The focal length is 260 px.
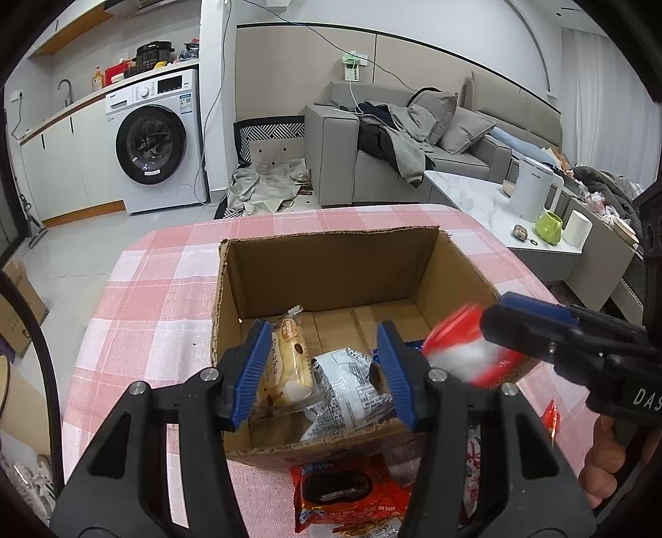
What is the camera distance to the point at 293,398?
150mm

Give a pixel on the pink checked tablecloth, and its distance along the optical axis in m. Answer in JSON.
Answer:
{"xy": [157, 290], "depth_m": 0.293}

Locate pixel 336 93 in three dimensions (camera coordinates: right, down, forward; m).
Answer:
(0.087, -1.199, 1.561)

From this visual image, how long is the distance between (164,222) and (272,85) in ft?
4.154

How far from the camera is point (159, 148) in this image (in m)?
1.266

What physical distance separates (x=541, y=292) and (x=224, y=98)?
1667mm

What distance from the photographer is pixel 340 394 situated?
144 millimetres

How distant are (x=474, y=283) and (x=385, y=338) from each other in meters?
0.126

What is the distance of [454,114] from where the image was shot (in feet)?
4.798

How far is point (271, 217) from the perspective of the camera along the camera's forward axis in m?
0.447

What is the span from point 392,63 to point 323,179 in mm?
1302

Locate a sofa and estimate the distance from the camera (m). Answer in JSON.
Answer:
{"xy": [455, 163], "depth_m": 1.363}

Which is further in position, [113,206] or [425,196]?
[113,206]

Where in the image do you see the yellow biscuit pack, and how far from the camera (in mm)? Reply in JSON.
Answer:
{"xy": [288, 364], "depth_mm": 163}

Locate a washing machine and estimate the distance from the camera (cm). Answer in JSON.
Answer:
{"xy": [153, 141], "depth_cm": 122.6}

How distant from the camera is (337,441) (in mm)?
92

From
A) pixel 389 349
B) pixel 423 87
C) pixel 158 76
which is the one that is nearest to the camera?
pixel 389 349

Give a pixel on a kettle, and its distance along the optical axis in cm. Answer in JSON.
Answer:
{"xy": [530, 195], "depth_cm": 70.9}

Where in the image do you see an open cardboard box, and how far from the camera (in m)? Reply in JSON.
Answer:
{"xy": [331, 265], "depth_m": 0.226}

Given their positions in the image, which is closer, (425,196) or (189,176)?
(425,196)

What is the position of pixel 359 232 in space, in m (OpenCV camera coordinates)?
(0.029, -0.023, 0.213)

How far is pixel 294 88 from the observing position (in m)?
1.617

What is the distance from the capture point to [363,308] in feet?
0.880
